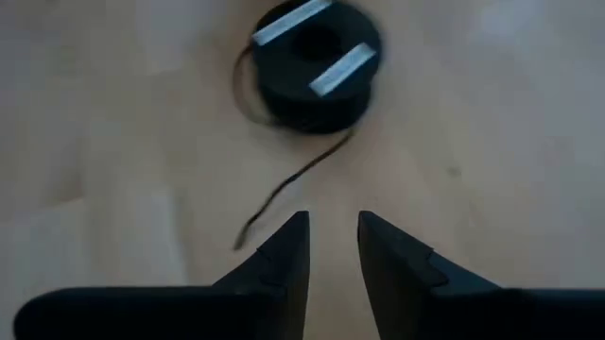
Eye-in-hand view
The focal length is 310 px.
Roughly how far is point (203, 152) from point (510, 216) in the actual scene (m)? A rough figure will do.
=> approximately 0.16 m
Give the depth of point (510, 216) relative to the camera. Use m. A rough figure will do.
=> approximately 0.15 m
Is it more than 0.09 m from the camera to point (126, 44)? Reply YES or NO.
=> YES
Camera distance of point (203, 152) (m)? A rough figure will do.
=> approximately 0.17 m
